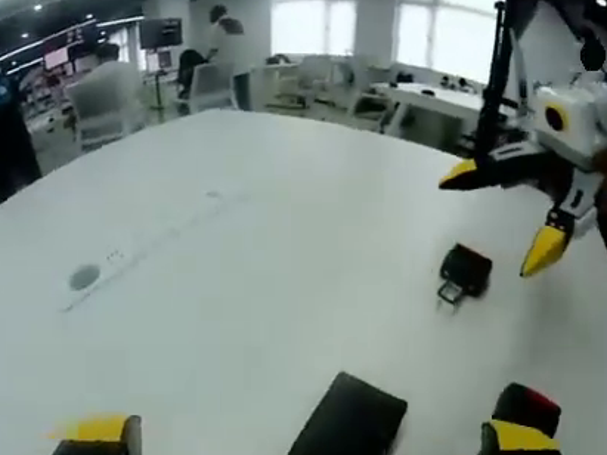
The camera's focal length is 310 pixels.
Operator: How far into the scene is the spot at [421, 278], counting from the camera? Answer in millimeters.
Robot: about 303 millimeters
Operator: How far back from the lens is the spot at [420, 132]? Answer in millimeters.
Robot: about 2238 millimeters
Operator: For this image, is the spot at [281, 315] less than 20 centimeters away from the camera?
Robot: no
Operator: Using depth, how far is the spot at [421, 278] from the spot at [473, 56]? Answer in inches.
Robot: about 179.4 inches
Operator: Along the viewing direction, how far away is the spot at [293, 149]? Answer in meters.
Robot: about 0.642 meters
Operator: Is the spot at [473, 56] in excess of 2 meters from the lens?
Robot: yes
